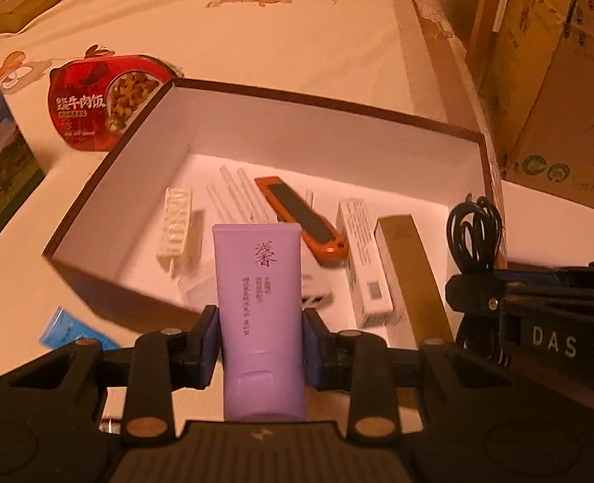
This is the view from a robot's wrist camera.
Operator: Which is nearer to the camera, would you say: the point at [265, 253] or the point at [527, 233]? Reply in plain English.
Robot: It's the point at [265, 253].
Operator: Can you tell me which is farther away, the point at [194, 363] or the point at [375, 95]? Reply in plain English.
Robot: the point at [375, 95]
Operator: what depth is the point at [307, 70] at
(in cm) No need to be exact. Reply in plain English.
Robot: That's 60 cm.
